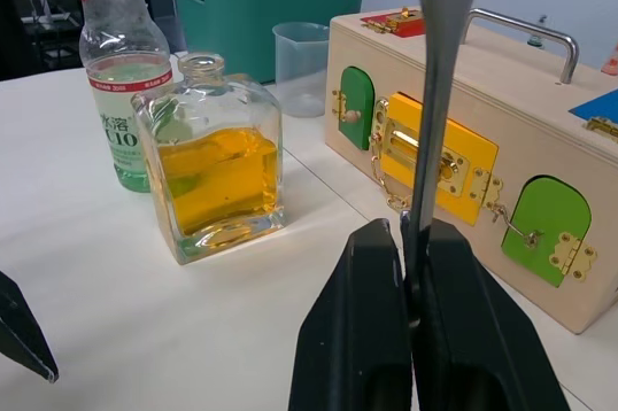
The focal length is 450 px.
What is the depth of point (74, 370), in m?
0.254
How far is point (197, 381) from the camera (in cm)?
25.6
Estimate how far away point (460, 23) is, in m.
0.067
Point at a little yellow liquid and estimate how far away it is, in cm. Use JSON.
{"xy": [221, 175], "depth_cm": 30.9}
